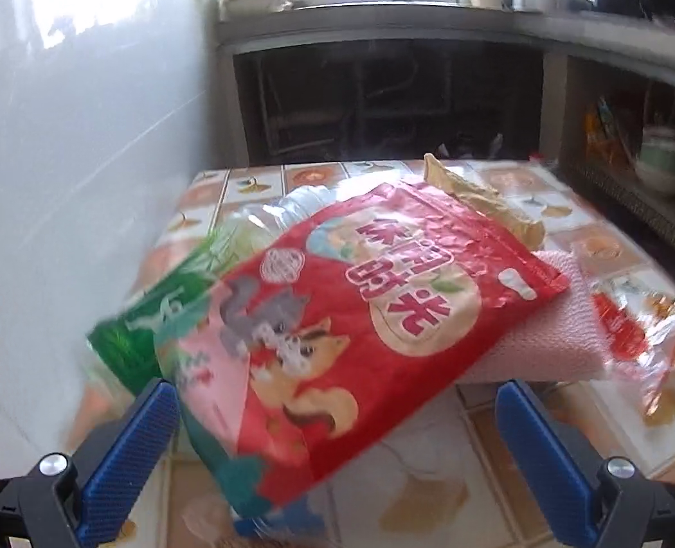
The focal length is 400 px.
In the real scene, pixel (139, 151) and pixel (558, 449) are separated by 0.575 meters, point to point.
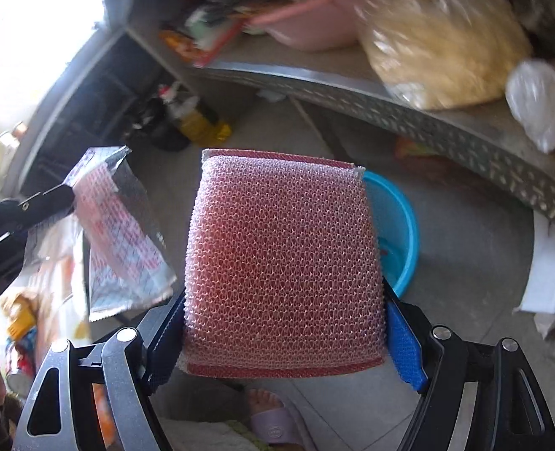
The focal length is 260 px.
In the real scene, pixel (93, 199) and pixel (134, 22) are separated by 0.929 meters, point to point.
